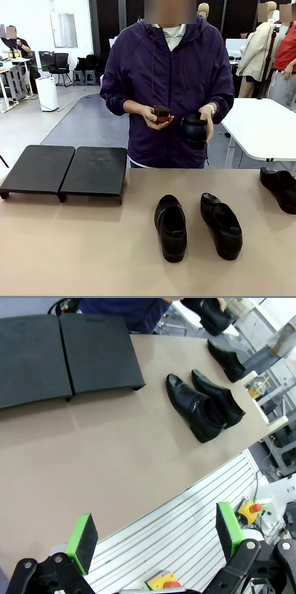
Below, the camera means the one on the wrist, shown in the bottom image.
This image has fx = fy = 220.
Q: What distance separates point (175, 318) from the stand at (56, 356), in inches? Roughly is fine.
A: Roughly 99 in
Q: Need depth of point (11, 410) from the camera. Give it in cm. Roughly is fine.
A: Roughly 47 cm
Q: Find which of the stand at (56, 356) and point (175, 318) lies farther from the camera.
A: Point (175, 318)
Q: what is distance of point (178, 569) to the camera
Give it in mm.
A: Roughly 652 mm
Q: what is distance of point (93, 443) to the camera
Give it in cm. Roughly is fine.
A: Roughly 55 cm
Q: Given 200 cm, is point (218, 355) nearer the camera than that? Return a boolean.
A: True
